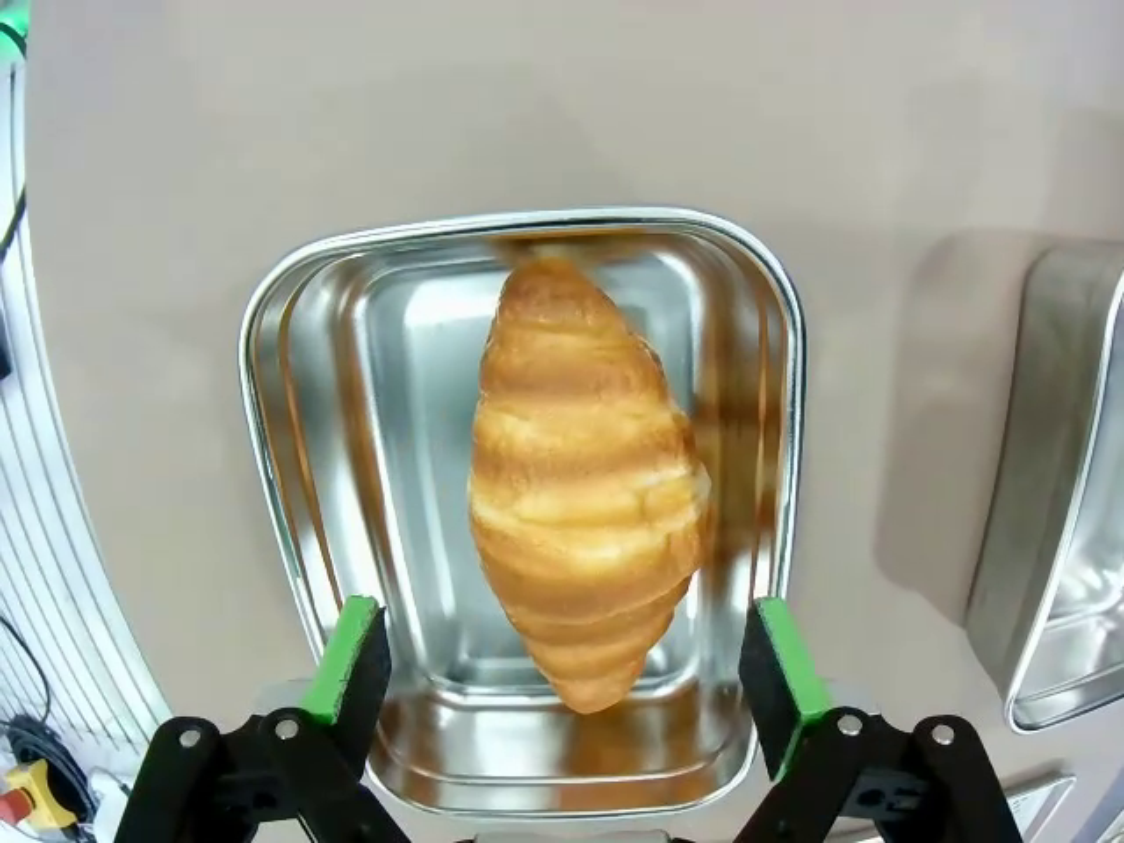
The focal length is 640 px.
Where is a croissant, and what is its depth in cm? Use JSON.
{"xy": [580, 475], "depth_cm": 15.6}
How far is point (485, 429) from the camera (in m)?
0.16
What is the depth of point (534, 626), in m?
0.17
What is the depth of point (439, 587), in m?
0.22
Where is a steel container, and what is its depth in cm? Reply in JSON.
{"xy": [290, 403], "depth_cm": 15.0}
